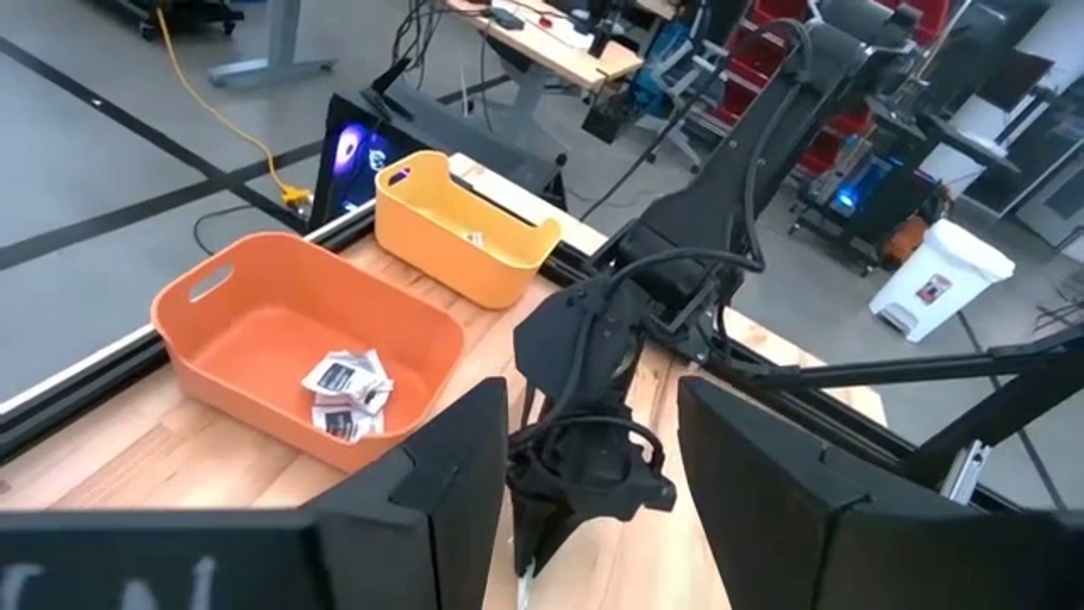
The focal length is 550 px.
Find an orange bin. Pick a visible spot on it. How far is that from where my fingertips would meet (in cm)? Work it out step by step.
Where the fingertips would meet: at (597, 405), depth ≈ 11.0 cm
Orange bin: at (273, 305), depth ≈ 48.7 cm
Ahead = object depth - fingertip depth = 48.7 - 11.0 = 37.7 cm
Right of the fingertips ≈ -25.3 cm
Down from the fingertips ≈ -2.3 cm
Straight-line distance = √(ahead² + right² + down²) = √(37.7² + (-25.3)² + (-2.3)²) = 45.5 cm
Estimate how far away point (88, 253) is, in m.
1.458
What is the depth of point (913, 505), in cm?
5.9
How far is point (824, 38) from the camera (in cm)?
37.3
